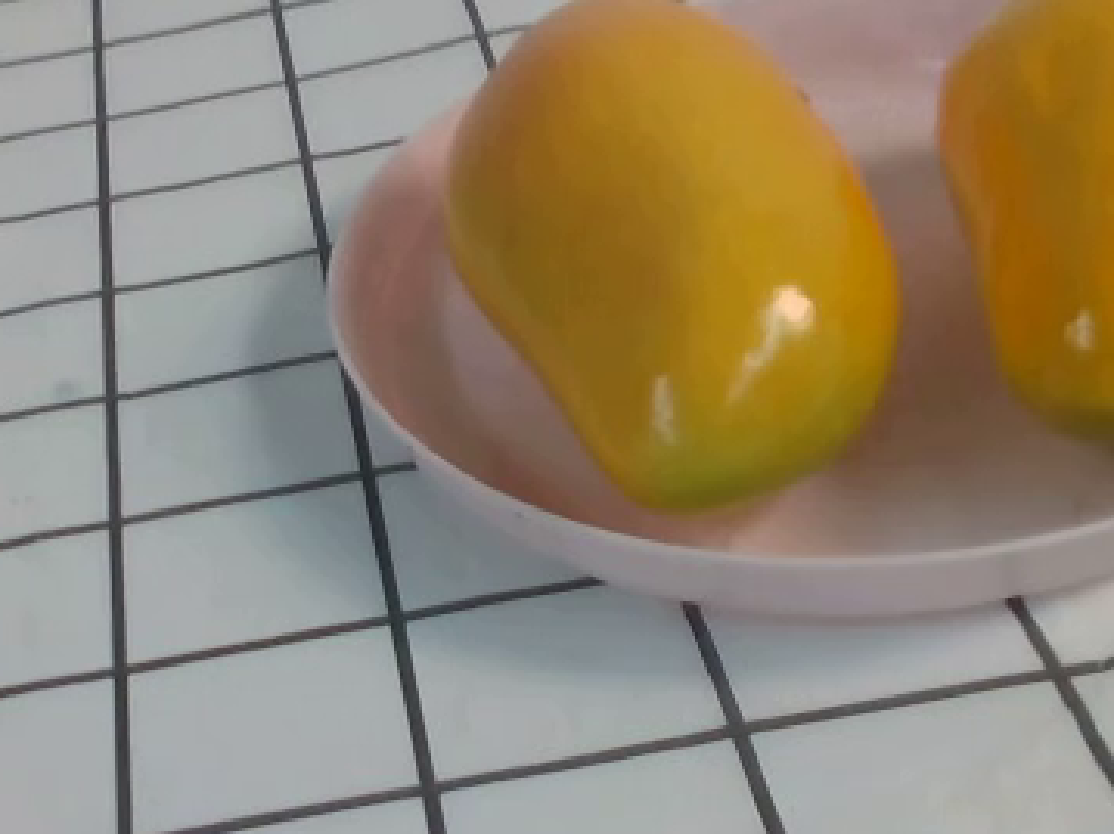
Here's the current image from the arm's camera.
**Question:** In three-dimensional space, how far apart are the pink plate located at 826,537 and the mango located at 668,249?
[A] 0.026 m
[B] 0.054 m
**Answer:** B

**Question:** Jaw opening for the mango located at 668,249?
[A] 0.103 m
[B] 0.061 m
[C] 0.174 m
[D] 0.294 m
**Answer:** B

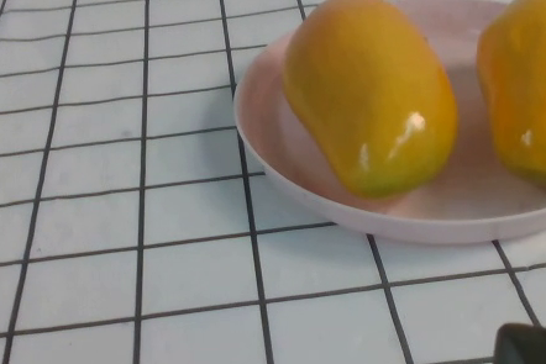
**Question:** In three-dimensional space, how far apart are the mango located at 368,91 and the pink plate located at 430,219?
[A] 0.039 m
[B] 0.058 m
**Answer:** B

